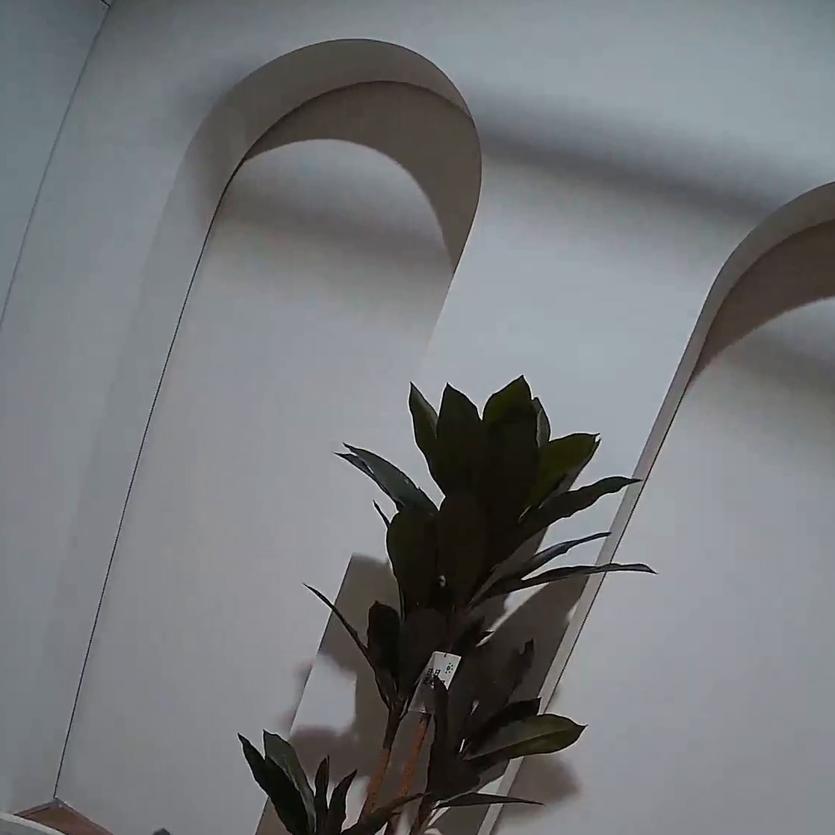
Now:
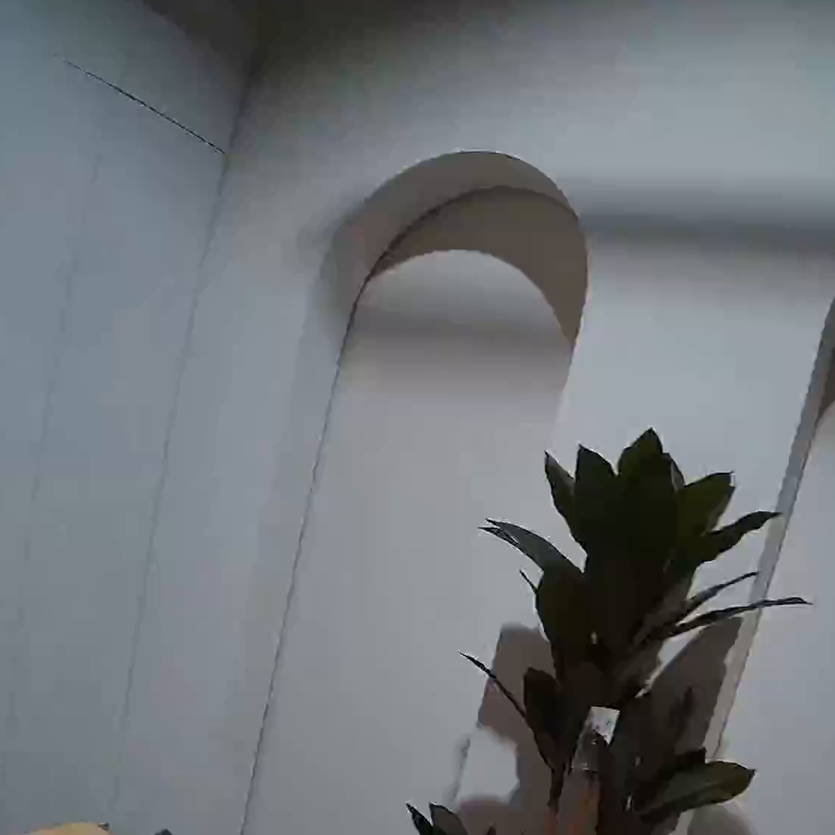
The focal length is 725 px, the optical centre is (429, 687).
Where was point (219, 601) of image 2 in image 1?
[48, 494]
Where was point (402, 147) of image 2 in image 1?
[301, 25]
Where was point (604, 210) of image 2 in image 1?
[505, 131]
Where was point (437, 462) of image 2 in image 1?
[299, 369]
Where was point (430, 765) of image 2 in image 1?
[267, 690]
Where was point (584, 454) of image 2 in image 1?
[450, 393]
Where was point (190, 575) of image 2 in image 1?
[17, 462]
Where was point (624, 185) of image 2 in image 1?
[530, 107]
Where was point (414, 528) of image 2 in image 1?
[268, 437]
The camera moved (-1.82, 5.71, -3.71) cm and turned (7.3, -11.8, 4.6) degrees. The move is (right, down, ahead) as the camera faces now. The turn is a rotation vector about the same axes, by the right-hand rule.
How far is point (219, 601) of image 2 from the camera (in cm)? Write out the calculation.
Same point in image 1: (48, 494)
Lens distortion: too large to triangulate
Estimated depth ≈ 208.5 cm
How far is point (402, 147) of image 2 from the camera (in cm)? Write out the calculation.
Same point in image 1: (301, 25)
Lens distortion: too large to triangulate
Estimated depth ≈ 169.6 cm
